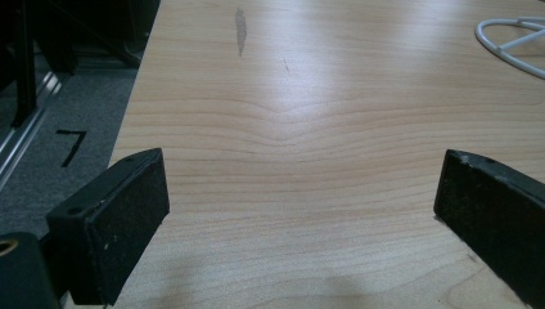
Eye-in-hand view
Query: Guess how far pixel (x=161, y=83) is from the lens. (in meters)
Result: Around 0.186 m.
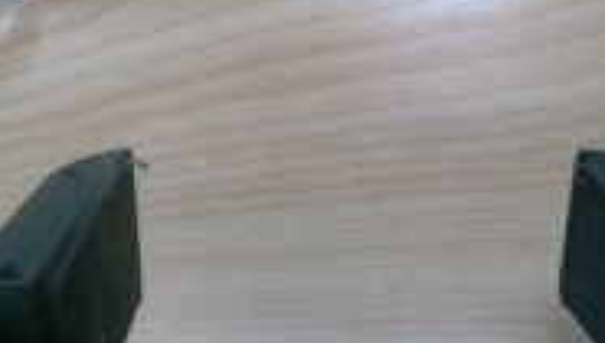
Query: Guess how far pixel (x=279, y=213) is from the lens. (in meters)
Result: Around 0.141 m.
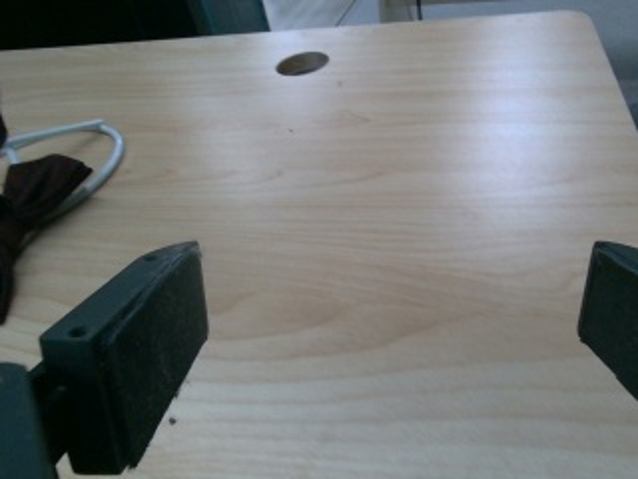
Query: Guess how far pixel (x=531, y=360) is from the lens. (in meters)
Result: Around 0.162 m.
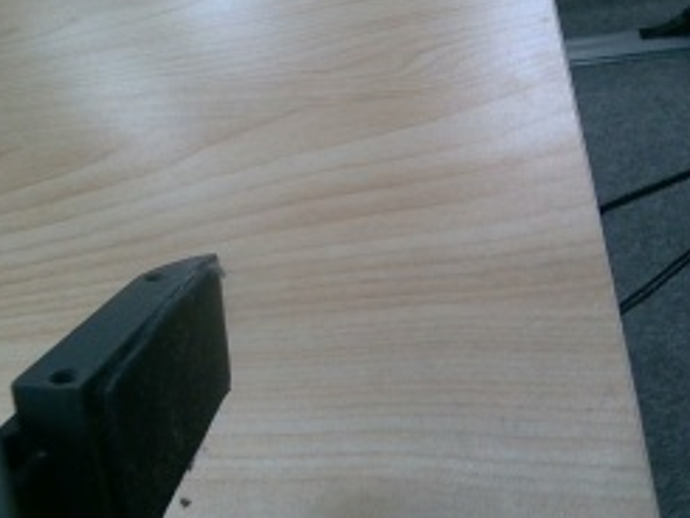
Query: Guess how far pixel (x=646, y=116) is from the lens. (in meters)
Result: Around 1.092 m.
